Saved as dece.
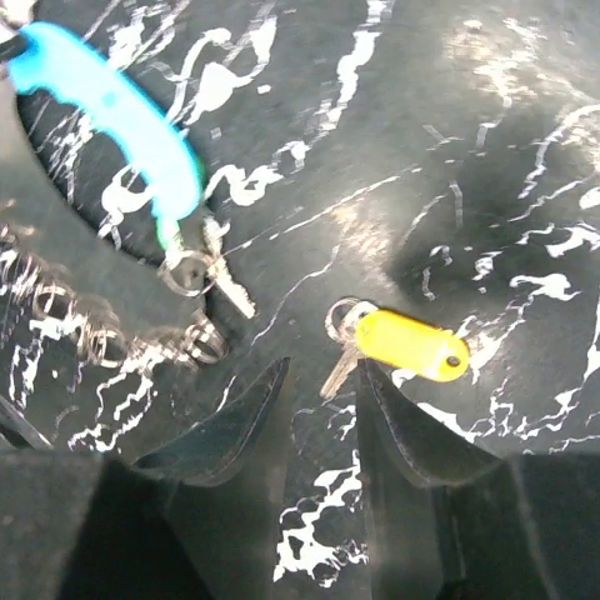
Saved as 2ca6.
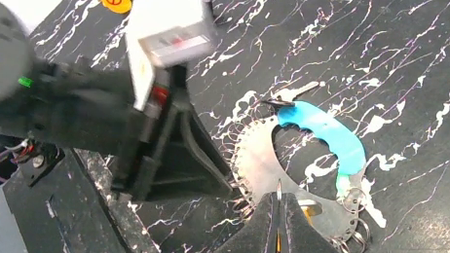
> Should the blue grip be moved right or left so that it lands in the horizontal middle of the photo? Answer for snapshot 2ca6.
Left.
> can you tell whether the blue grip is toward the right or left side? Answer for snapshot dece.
Left.
